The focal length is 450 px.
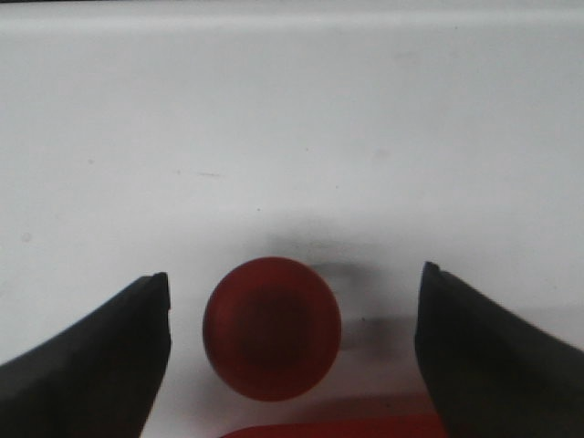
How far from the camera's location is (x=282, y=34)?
0.665ft

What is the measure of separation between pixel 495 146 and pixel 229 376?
153 millimetres

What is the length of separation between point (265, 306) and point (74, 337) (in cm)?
4.6

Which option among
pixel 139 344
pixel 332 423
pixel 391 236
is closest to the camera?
pixel 139 344

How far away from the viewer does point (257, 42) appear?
0.202 meters

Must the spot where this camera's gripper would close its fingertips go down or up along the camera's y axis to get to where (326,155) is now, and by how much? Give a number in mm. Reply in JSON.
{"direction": "up", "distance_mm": 52}

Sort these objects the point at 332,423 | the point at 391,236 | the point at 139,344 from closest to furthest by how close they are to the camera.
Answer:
the point at 139,344 < the point at 332,423 < the point at 391,236

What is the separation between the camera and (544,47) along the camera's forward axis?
8.28 inches

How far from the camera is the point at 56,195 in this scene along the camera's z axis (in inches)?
7.26

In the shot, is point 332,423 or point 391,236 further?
point 391,236

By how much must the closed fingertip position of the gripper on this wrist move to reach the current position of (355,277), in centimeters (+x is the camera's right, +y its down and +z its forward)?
(2.6, -0.2, 6.6)

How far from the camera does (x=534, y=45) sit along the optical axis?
210mm

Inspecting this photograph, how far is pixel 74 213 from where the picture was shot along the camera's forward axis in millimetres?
183

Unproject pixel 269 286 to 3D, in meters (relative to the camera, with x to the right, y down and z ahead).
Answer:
(-0.006, 0.022, 0.114)

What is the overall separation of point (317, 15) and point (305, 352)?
154 mm

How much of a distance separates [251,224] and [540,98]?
143 mm

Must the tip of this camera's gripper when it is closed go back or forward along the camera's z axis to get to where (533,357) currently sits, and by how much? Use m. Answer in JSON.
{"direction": "back", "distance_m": 0.044}

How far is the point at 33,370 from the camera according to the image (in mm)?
68

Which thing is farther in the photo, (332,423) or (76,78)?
(76,78)

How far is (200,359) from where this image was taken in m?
0.174

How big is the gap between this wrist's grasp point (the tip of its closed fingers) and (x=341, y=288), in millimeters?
68

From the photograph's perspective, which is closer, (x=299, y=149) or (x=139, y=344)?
(x=139, y=344)

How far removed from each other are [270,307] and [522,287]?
0.407 ft

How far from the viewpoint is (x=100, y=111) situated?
0.630 ft

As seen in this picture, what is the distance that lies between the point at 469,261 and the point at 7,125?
0.654ft

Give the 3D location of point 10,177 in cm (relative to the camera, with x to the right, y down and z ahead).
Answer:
(-11.5, -0.9, 18.5)

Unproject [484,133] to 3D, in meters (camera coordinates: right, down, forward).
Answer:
(0.085, -0.030, 0.200)
